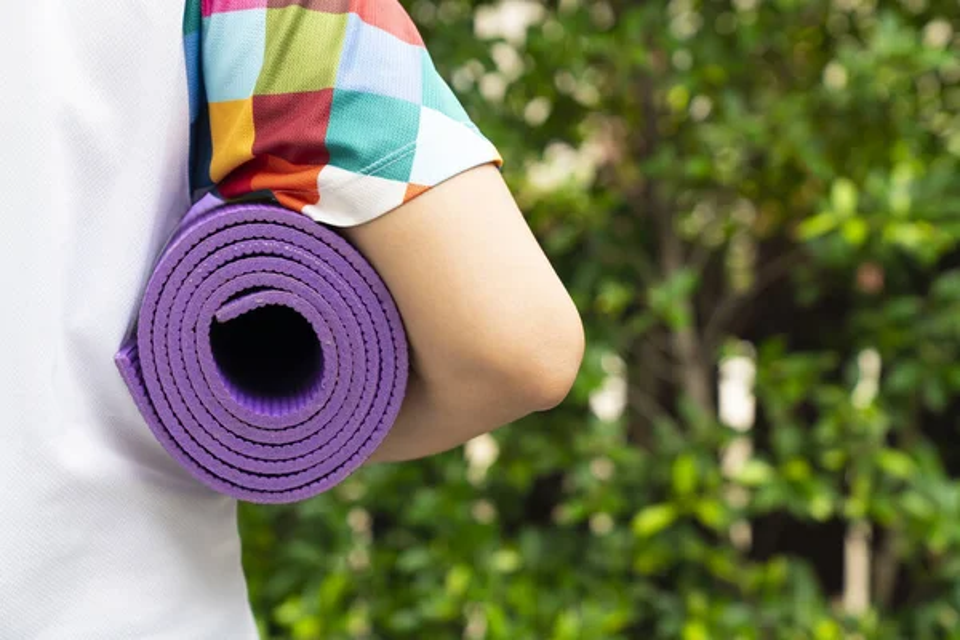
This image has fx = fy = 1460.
Input: gripper aperture needed for the yoga mat center hole at (268, 354)? Roughly is fine.
Output: approximately 49 mm
